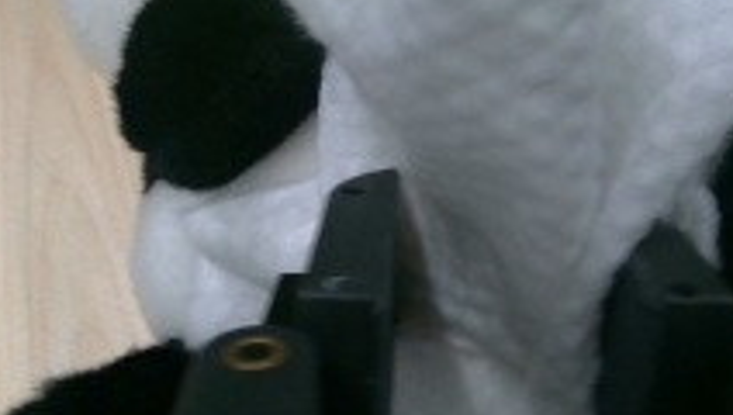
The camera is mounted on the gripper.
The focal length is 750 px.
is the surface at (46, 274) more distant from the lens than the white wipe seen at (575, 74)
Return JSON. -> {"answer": true}
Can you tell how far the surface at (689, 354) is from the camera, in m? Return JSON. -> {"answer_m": 0.07}
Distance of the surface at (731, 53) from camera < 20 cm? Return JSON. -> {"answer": true}
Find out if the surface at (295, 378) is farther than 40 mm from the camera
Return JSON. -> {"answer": true}
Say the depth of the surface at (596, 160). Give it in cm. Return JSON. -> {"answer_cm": 8}
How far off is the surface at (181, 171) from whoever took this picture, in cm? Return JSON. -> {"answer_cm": 12}
